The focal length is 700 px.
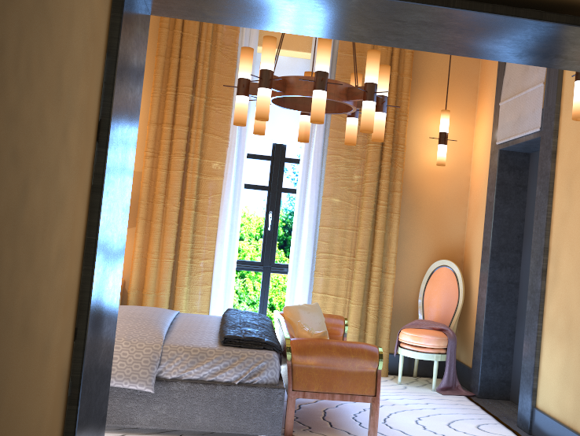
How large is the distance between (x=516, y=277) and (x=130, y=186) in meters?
4.11

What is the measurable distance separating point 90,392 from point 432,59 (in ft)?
17.2

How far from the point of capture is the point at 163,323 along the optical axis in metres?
4.64

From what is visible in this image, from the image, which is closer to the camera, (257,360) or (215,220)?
(257,360)

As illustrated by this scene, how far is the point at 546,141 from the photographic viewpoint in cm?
502

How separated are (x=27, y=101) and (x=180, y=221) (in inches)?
192

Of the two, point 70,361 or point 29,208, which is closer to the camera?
point 29,208

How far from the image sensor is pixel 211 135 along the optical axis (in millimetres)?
6459

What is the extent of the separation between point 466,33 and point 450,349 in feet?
12.9

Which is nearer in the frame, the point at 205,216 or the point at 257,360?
the point at 257,360

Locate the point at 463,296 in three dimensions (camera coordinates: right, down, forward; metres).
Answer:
(1.62, 0.73, 6.43)

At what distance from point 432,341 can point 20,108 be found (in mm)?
4993

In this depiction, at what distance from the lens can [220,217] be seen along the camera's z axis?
6.46 metres

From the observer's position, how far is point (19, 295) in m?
1.70

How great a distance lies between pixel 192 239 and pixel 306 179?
1.20 meters

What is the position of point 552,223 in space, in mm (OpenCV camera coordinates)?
(1878, 37, 4881)

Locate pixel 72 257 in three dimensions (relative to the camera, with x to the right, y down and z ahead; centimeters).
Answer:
(-67, 12, 220)

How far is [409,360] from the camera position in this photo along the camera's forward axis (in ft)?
22.0

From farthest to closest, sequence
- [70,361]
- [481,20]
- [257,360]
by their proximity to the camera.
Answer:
1. [257,360]
2. [481,20]
3. [70,361]

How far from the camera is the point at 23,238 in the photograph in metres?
1.69

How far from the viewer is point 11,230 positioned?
1.60 m

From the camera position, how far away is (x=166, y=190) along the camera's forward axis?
6414 millimetres

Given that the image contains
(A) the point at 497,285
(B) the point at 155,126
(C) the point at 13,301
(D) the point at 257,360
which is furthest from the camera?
(B) the point at 155,126
